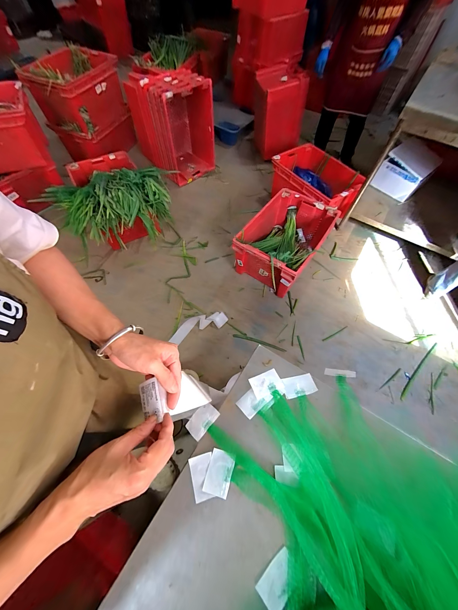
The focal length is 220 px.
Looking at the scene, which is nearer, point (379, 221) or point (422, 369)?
point (422, 369)

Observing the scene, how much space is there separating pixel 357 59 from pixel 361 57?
4.7cm

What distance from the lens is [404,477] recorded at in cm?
36.2

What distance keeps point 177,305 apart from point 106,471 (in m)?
1.25

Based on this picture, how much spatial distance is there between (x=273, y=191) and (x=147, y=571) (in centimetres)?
213.8

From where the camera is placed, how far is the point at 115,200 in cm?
123.4

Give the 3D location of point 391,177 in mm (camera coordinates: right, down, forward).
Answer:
(1245, -984, 1699)

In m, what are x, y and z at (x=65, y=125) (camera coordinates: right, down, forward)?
(-1.266, -1.399, 1.716)

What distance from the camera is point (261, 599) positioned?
300 millimetres

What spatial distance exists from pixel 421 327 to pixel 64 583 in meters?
1.99

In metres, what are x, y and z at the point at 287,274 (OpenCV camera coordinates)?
(0.320, -0.165, 1.217)

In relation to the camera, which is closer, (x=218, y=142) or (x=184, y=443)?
(x=184, y=443)

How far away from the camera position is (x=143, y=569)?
1.035 ft

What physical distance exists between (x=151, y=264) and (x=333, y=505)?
5.150 ft

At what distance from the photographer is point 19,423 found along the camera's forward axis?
7.14 inches

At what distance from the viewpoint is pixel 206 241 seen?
68.15 inches

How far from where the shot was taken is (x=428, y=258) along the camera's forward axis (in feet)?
5.75

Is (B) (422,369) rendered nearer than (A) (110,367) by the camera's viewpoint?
No

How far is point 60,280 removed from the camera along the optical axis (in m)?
0.30

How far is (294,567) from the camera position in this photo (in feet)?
1.03

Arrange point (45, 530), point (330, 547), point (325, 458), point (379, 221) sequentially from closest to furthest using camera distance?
point (45, 530)
point (330, 547)
point (325, 458)
point (379, 221)

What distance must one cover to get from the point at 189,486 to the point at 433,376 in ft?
5.02

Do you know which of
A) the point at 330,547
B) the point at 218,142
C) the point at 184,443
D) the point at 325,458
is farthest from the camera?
the point at 218,142
